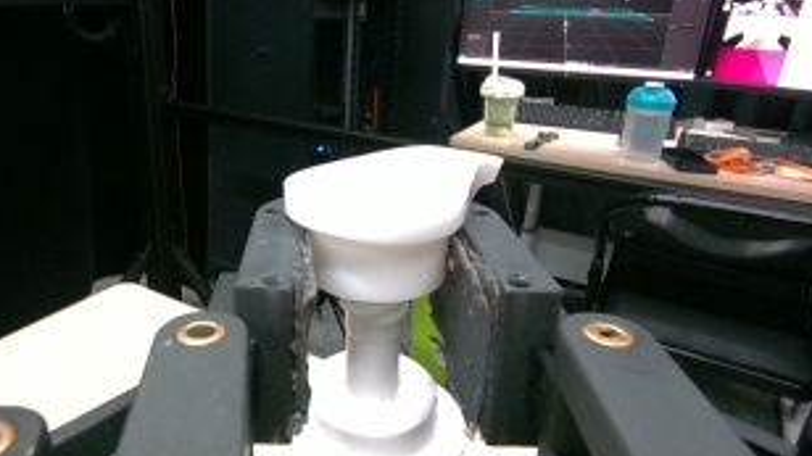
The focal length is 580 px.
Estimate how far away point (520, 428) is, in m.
0.08
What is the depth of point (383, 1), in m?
2.12
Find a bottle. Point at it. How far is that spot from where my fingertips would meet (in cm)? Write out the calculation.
Where the fingertips would meet: pixel (368, 241), depth ≈ 11.2 cm
Bottle: pixel (652, 101), depth ≈ 112.2 cm
Ahead = object depth - fingertip depth = 112.2 - 11.2 = 101.0 cm
Right of the fingertips ≈ 64.0 cm
Down from the fingertips ≈ -21.6 cm
Straight-line distance = sqrt(ahead^2 + right^2 + down^2) = sqrt(101.0^2 + 64.0^2 + (-21.6)^2) = 121.5 cm
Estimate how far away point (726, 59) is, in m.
1.34
